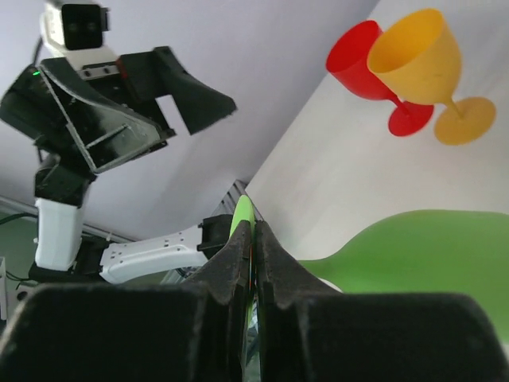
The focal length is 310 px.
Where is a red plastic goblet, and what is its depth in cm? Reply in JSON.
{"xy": [352, 48], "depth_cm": 44.8}
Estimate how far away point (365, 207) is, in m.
0.490
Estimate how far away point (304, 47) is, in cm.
75.5
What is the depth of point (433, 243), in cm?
16.1
